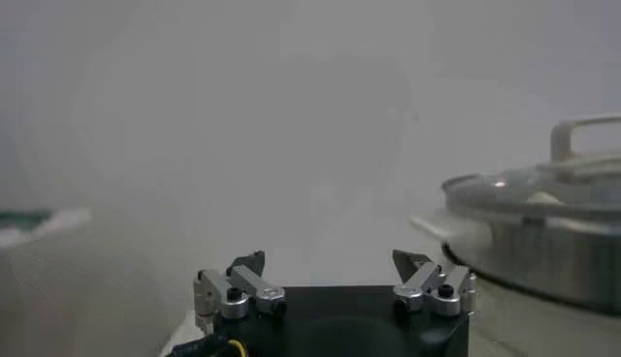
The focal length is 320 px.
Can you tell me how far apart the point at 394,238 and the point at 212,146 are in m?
0.389

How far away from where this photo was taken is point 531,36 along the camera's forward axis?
0.599 metres

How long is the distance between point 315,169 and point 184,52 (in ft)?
1.039

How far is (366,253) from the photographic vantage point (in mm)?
623

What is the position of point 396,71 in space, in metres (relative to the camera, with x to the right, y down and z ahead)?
(0.154, -0.205, 0.592)

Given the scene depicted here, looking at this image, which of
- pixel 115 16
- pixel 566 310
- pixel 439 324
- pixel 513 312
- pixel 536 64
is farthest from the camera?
pixel 536 64

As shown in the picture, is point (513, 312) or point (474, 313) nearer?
point (513, 312)

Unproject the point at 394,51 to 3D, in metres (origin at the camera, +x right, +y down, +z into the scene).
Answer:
(0.150, -0.240, 0.589)

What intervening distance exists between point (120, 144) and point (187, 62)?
0.193 metres

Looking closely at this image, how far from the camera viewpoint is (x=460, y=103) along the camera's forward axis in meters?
0.604

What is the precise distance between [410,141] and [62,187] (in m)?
0.653

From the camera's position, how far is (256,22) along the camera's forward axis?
571 mm

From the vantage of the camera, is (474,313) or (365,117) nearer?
(474,313)

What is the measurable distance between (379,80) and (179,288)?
0.548 m

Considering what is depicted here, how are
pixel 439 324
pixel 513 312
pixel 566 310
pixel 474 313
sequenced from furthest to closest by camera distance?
pixel 474 313 → pixel 513 312 → pixel 566 310 → pixel 439 324

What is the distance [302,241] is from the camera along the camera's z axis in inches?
24.17

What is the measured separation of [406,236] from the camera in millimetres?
625

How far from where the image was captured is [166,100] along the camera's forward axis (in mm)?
577

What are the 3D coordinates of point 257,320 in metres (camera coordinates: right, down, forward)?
(-0.026, 0.063, 0.145)

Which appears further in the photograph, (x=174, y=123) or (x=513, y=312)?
(x=174, y=123)

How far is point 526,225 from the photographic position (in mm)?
237

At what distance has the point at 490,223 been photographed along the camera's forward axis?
26.3 cm

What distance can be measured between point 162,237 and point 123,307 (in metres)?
0.156
